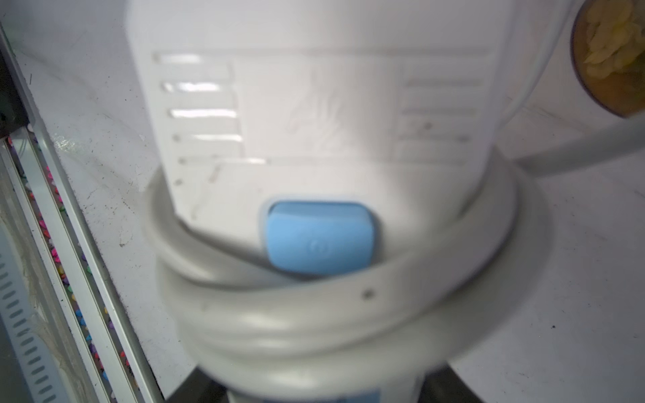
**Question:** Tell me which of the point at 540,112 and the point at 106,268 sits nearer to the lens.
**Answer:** The point at 540,112.

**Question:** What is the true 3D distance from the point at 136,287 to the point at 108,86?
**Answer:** 8.7 inches.

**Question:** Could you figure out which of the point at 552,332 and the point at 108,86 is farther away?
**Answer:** The point at 108,86.

